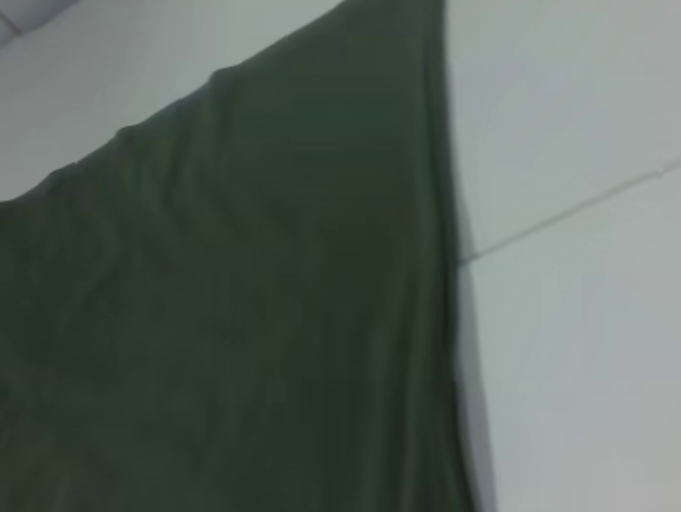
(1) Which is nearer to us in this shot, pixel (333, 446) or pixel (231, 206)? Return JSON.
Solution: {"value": "pixel (333, 446)"}
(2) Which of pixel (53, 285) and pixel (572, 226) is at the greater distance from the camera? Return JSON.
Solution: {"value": "pixel (53, 285)"}
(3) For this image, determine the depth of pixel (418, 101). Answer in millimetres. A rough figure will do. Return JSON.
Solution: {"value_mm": 496}
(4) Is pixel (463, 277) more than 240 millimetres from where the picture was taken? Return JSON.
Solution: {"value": true}
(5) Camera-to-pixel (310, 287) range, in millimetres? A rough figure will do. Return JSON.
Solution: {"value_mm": 455}
